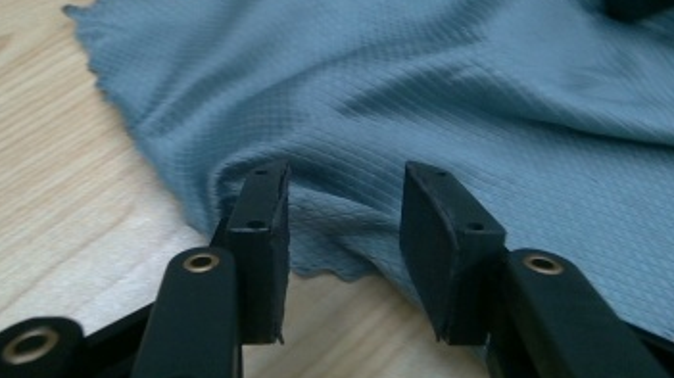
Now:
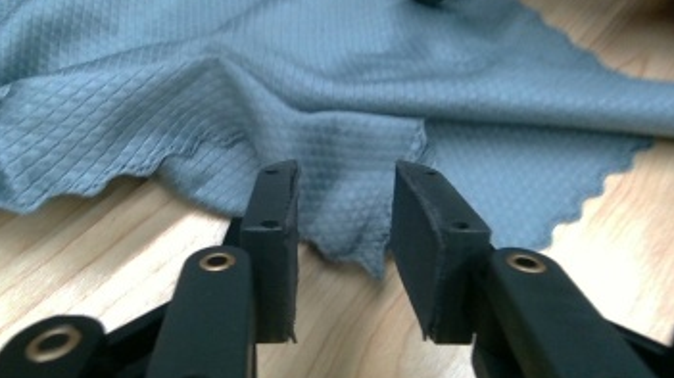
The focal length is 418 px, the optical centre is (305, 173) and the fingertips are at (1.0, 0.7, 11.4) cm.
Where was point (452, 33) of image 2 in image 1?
[655, 51]
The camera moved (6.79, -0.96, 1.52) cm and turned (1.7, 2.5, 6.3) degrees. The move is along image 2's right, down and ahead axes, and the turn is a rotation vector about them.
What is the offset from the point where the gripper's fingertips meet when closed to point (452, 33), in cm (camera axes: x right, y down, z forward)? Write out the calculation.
In image 1: (655, 51)
Lens distortion: small
Corrected for the turn = (655, 51) rotated by (-1.7, -2.5, -6.3) degrees = (608, 33)
Shift in x = 608 - 452 = 156 px
Pixels from centre = 608 - 305 = 303 px
Depth = (focal length * move right - pixels from centre * move ahead) / shift = (418 * 6.79 - 303 * 1.52) / 156 = (2838.22 - 460.56) / 156 = 2377.66 / 156 = 15.2 cm
Right of the camera = (x - centre x) * depth / focal length = (452 - 305) * 15.2 / 418 = 5.3 cm
Down from the camera = (y - centre y) * depth / focal length = (33 - 173) * 15.2 / 418 = -5.1 cm
From the fingertips = (right, down, depth) - fingertips = (5.3, -5.1, 15.2) - (1.0, 0.7, 11.4) = (4.3, -5.8, 3.8) cm
Would closing now pinch that exact spot? no
